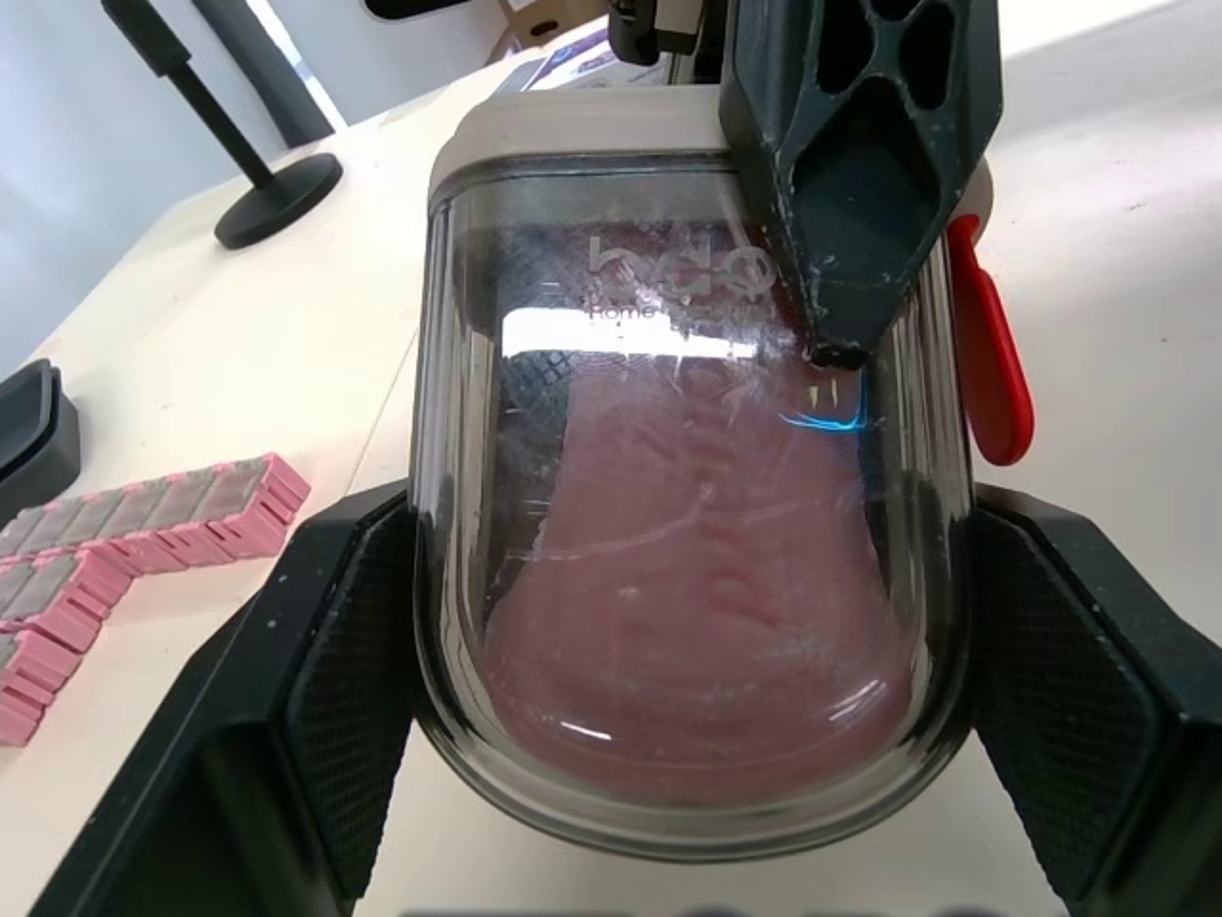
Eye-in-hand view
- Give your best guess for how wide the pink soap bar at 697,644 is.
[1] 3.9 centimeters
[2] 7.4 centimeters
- 1
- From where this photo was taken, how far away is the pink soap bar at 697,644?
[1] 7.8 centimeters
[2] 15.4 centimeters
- 1
